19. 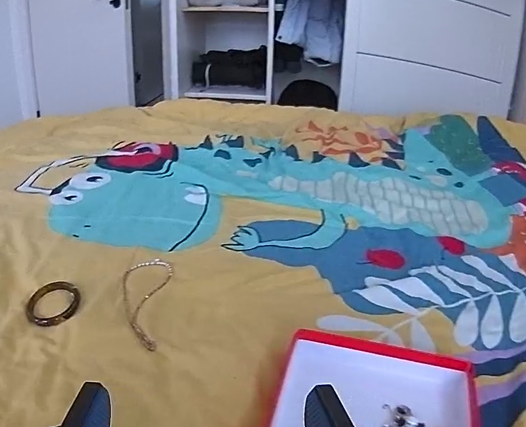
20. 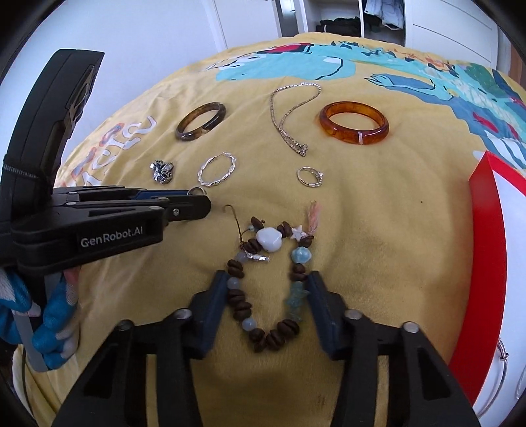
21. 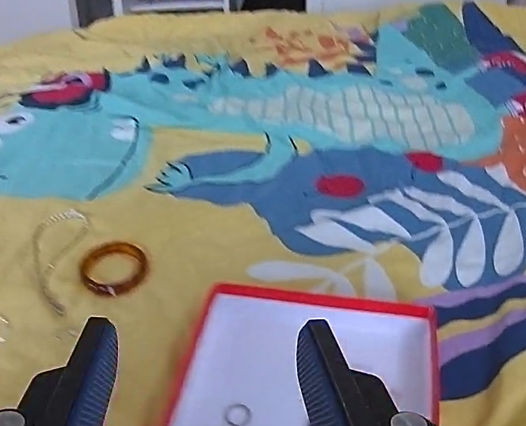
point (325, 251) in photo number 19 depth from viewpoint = 63.8 centimeters
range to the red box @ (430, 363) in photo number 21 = 38.4 centimeters
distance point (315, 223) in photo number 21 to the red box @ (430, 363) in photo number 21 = 22.5 centimeters
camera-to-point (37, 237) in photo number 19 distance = 63.4 centimeters
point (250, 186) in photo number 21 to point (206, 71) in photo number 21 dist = 41.4 centimeters
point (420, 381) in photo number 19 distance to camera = 42.5 centimeters
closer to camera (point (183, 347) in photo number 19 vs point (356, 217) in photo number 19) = Point (183, 347) in photo number 19
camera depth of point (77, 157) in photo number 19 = 97.6 centimeters
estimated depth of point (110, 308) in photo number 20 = 10.8 centimeters
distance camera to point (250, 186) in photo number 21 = 62.2 centimeters
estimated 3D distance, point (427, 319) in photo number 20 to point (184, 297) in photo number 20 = 14.1 centimeters
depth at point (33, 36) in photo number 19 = 208.8 centimeters
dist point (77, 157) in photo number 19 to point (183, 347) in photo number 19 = 69.7 centimeters
